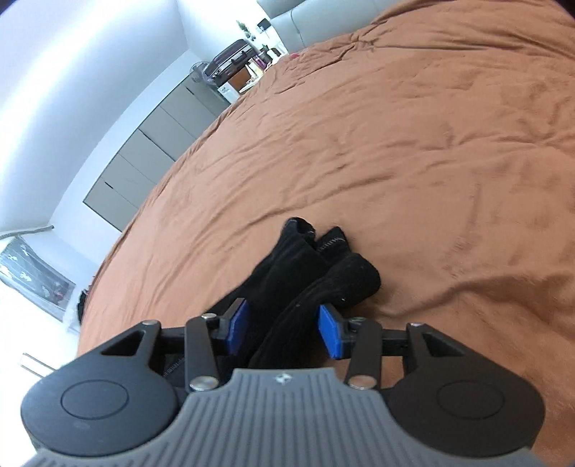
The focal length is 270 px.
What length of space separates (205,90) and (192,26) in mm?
866

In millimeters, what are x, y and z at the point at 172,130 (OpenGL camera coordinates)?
(-1401, 1327, -2773)

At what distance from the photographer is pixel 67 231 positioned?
270.8cm

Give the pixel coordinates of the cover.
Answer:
(395, 143)

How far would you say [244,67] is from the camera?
1658 millimetres

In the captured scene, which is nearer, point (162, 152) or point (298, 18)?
point (298, 18)

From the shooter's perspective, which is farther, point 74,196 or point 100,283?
point 74,196

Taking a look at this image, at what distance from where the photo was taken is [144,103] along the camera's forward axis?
2.580 metres

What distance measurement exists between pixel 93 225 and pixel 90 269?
0.618 metres

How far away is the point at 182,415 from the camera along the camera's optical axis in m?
0.046

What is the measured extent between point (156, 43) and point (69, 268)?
9.469ft

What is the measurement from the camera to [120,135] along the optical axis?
260.6 cm

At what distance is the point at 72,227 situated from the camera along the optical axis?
2722mm

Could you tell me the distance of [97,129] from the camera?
236.5 centimetres

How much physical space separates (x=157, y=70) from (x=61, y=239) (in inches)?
102.47

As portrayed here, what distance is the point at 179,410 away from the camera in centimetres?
4.8

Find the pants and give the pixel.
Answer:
(323, 266)

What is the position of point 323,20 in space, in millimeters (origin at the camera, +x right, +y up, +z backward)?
(140, 928, -827)
